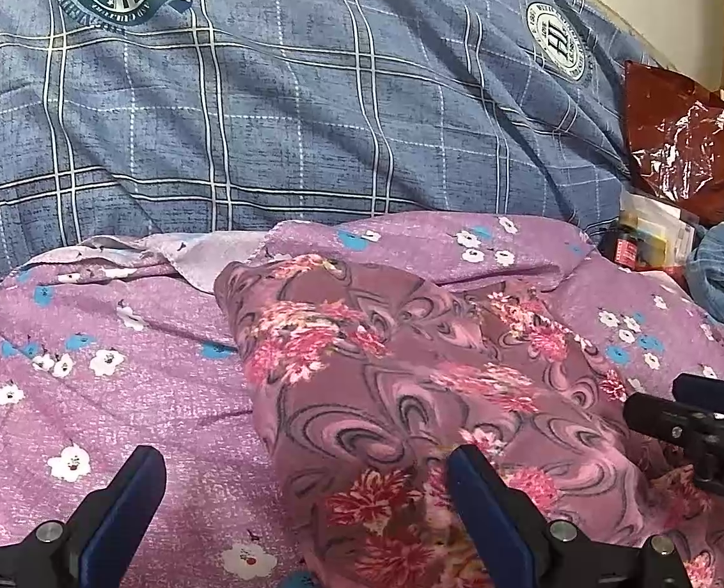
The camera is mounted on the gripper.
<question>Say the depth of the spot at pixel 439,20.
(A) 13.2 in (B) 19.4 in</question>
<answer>(A)</answer>
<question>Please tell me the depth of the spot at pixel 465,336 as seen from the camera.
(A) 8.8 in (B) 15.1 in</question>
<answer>(A)</answer>
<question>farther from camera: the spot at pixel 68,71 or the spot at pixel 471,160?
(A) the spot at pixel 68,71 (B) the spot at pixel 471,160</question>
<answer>(B)</answer>
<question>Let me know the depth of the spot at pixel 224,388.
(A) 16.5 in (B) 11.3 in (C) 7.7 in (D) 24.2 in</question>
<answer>(C)</answer>
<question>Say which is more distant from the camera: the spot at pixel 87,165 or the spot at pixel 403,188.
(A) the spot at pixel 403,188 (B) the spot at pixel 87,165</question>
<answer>(A)</answer>
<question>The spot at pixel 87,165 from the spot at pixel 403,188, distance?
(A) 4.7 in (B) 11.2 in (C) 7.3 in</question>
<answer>(B)</answer>
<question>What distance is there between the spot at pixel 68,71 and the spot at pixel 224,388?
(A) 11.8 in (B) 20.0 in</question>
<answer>(A)</answer>
